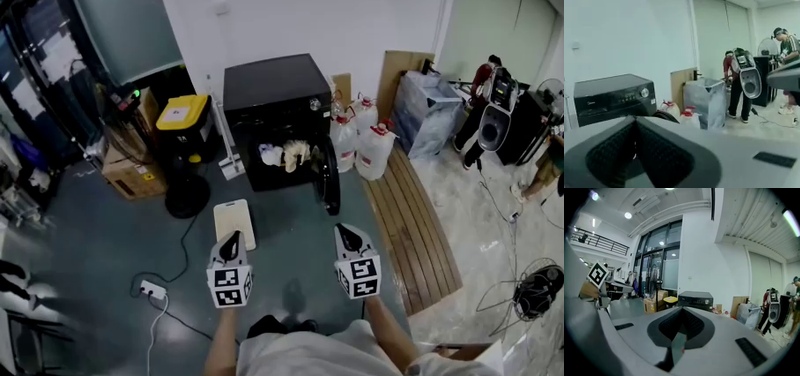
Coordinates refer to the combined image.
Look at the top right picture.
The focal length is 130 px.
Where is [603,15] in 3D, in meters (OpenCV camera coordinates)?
(-0.869, -0.894, 1.153)

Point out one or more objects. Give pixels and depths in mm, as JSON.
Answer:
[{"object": "machine", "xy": [612, 96], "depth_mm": 800}]

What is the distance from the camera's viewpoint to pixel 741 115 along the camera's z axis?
257.9cm

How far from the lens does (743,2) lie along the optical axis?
3724mm

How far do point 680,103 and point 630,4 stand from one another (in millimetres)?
1757

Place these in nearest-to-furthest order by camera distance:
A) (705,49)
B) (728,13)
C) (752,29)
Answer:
(705,49), (728,13), (752,29)

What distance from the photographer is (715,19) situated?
2.965m

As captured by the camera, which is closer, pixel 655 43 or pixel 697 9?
pixel 655 43

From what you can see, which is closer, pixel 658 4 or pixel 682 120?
pixel 682 120

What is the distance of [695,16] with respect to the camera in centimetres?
243.9

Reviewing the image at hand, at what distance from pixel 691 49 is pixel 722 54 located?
1.337m

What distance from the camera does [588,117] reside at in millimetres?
734

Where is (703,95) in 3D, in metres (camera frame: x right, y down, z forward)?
(0.299, 0.028, 2.027)

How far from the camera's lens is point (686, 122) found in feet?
4.720

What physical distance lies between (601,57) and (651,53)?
2.313 feet

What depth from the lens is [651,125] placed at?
102mm

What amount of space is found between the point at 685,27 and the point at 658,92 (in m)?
1.183

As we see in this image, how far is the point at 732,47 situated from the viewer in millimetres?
3734
